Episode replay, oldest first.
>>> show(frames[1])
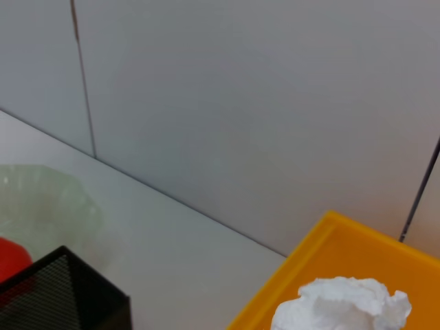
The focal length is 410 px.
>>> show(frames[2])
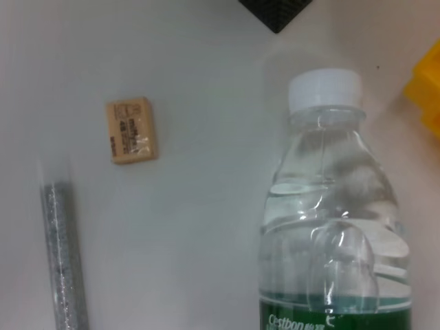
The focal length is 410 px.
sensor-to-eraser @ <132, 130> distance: 212 mm.
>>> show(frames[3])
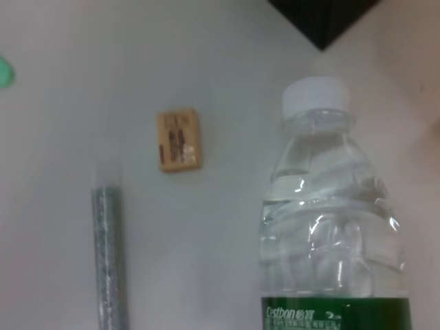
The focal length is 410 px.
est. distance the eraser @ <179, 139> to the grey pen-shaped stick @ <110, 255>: 70 mm.
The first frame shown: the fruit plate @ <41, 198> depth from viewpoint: 460 mm.
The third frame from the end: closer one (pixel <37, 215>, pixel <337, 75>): Pixel <337, 75>.
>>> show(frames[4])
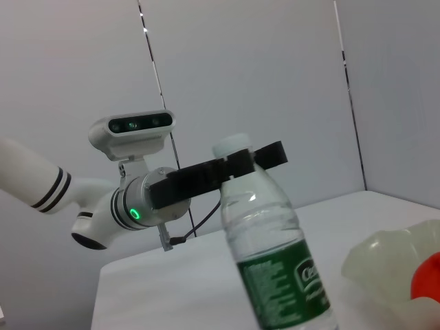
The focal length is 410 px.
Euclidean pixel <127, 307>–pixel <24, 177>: 248 mm.
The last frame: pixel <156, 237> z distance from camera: 865 mm.
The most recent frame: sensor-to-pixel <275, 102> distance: 884 mm.
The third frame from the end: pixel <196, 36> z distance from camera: 228 mm.
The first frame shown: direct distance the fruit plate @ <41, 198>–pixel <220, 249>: 204 mm.
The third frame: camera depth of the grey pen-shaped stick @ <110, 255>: 218 mm.
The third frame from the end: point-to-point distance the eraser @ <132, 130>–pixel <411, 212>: 143 mm.
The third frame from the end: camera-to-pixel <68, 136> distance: 227 mm.
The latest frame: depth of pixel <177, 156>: 858 mm.
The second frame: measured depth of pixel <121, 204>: 216 mm.
